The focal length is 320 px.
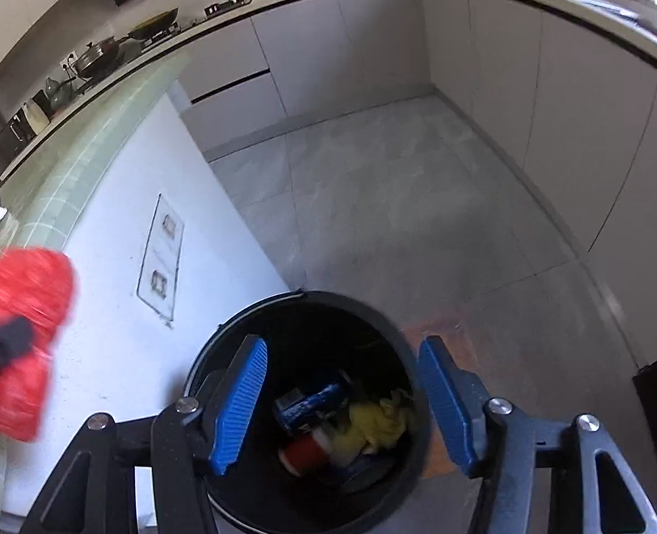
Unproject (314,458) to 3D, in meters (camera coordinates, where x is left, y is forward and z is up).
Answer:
(0.021, 0.381, -0.257)

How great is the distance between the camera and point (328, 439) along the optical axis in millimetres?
392

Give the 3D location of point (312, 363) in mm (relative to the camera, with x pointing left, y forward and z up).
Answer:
(22, 424, -131)

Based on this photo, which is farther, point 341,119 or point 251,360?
point 341,119

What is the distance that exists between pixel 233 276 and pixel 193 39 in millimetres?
1338

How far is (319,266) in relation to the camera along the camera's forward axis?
1165 mm

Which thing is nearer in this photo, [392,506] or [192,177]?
[392,506]

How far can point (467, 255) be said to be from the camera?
3.378 feet

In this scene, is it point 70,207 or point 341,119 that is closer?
point 70,207

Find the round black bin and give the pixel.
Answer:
(307,317)

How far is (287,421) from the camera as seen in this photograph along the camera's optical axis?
39.0cm

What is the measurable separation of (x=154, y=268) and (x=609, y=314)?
121.3 centimetres

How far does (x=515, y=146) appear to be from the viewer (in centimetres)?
105.0

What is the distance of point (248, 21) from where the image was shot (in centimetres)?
117.9

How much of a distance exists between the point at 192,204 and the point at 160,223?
0.134 metres

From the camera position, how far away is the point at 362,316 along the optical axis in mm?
313

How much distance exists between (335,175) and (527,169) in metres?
0.841

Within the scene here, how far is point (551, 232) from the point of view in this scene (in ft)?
3.217
